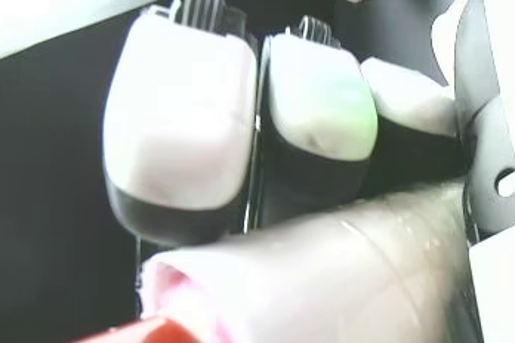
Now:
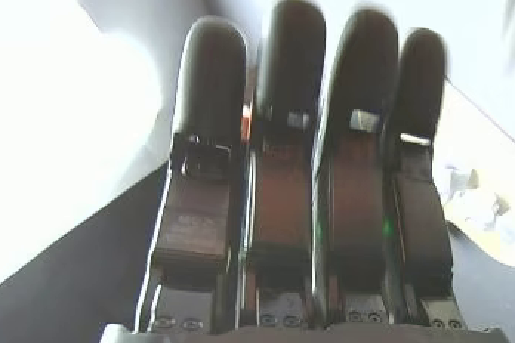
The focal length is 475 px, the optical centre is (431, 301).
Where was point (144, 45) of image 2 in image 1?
out of view
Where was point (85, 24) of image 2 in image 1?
out of view
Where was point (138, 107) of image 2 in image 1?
out of view
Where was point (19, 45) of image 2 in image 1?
out of view
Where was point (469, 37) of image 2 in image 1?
out of view
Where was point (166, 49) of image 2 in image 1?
out of view
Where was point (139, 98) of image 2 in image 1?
out of view
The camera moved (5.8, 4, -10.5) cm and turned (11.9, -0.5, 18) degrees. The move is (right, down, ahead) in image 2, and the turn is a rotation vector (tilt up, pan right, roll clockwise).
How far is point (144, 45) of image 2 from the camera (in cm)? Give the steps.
Match in image 1: out of view, so can't triangulate
Depth ≈ 45.9 cm
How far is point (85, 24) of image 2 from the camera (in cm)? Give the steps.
Match in image 1: out of view, so can't triangulate
Depth ≈ 40.8 cm
